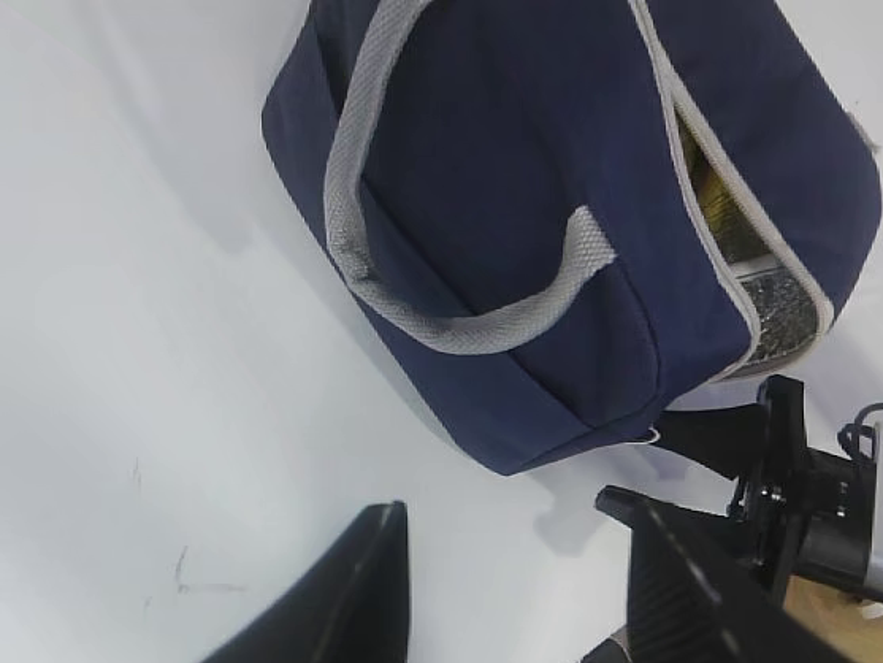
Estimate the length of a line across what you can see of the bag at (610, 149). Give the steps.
True size ≈ 21.2 cm
Edge pixels: (349, 287), (801, 49)
Size in the image = √((801 − 349)² + (287 − 49)²) = 511 px
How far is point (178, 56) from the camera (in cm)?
42.0
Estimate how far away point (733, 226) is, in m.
0.36
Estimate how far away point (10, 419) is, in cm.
36.2
